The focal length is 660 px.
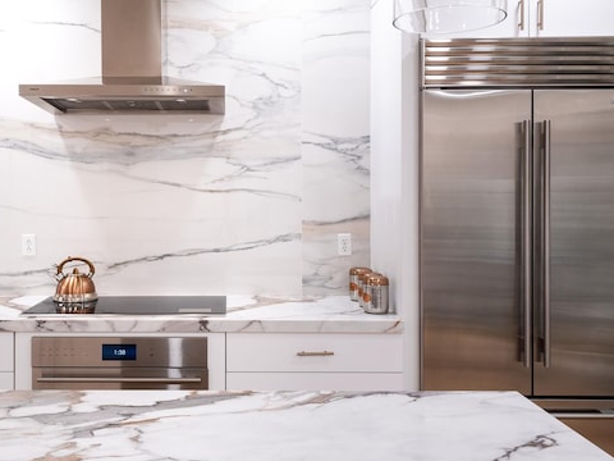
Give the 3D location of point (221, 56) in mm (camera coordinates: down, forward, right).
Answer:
(-847, 3230, -417)

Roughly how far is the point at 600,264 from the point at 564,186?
1.14 feet

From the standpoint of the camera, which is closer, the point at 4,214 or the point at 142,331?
the point at 142,331

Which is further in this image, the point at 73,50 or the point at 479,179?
the point at 73,50

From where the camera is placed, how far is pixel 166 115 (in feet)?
10.6

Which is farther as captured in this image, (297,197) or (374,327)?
(297,197)

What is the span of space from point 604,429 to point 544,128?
4.02 feet

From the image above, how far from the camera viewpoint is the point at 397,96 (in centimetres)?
271

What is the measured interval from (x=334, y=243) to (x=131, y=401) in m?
2.05

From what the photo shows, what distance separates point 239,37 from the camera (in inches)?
127

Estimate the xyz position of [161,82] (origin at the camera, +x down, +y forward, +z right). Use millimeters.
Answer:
(-647, 2881, -636)

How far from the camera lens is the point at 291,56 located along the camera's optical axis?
10.7ft

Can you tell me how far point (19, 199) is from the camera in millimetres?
3202

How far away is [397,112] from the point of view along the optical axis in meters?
2.72

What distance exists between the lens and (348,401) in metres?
1.32

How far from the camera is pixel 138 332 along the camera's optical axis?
2.59 m

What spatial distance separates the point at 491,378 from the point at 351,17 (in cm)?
181

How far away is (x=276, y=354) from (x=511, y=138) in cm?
126

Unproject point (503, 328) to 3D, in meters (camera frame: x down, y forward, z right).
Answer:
(0.39, 2.68, 0.78)

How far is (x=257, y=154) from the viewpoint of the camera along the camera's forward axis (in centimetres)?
326

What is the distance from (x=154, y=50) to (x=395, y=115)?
1115 mm
